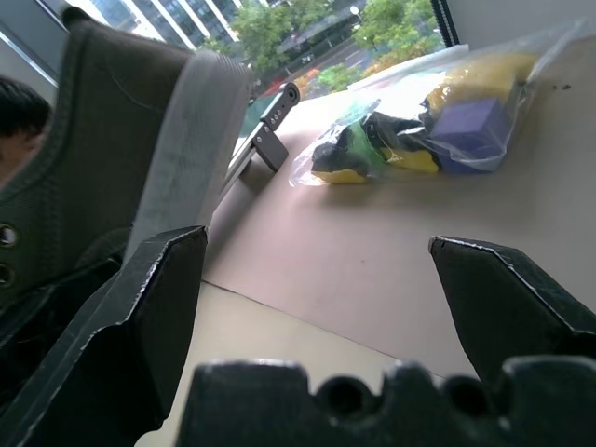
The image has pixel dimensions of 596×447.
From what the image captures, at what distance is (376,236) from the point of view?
1.178ft

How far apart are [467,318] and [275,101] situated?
0.51 m

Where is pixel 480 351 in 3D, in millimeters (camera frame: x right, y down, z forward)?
(40, 27, 79)

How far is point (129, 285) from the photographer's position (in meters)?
0.06

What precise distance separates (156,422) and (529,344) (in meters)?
0.07

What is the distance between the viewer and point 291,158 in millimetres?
577

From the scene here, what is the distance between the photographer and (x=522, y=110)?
12.23 inches

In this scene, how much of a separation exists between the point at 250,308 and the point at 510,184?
0.905 ft

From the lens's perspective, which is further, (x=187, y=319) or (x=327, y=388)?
(x=187, y=319)

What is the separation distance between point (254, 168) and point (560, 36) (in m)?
0.44

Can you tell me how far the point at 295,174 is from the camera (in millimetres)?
480

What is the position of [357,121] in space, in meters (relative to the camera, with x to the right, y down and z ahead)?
(0.065, -0.109, 0.383)

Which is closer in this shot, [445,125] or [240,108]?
[240,108]

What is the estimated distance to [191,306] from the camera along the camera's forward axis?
0.09 meters

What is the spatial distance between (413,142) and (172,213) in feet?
0.89

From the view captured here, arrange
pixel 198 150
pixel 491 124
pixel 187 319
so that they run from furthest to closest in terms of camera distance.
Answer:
pixel 491 124 → pixel 198 150 → pixel 187 319

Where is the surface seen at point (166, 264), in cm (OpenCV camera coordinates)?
(-2.5, 0.7, 7.0)

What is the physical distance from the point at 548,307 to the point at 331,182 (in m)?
0.39

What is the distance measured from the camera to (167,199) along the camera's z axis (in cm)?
11.8

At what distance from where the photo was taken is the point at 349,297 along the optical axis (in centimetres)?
33.1

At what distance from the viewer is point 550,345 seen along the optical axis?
0.198 feet

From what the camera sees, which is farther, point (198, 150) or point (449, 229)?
point (449, 229)

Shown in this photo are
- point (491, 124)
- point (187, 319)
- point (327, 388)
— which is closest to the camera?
point (327, 388)
